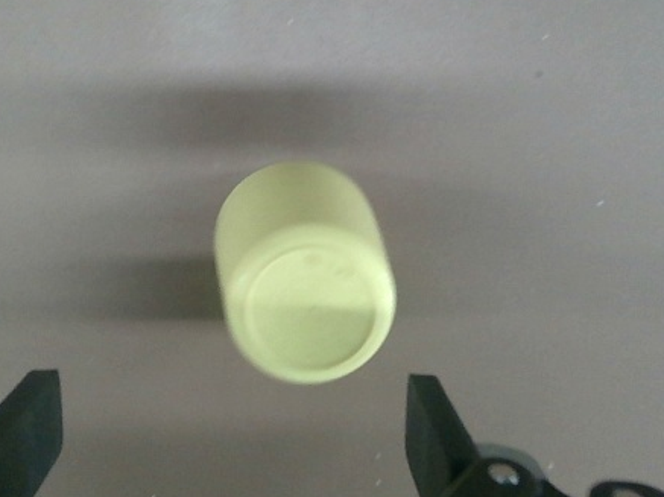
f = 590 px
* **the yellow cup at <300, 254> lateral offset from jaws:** 1.8 centimeters to the right.
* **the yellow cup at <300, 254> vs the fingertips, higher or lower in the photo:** Higher.
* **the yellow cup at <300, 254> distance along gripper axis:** 2.9 centimeters.
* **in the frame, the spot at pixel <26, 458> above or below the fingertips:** Below.
